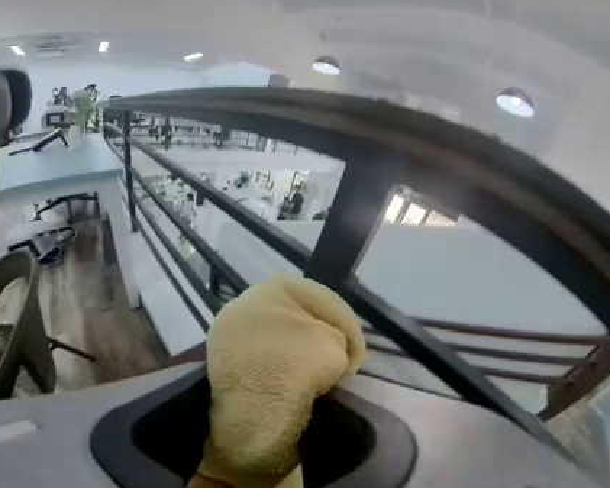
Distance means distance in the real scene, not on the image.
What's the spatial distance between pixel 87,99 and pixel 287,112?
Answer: About 1.132 meters.
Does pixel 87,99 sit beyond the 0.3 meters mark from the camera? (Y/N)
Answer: Y.
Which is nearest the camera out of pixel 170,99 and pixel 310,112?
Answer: Pixel 310,112.
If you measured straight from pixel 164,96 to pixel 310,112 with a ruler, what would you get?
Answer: About 0.533 meters.
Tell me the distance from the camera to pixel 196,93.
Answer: About 0.387 meters.
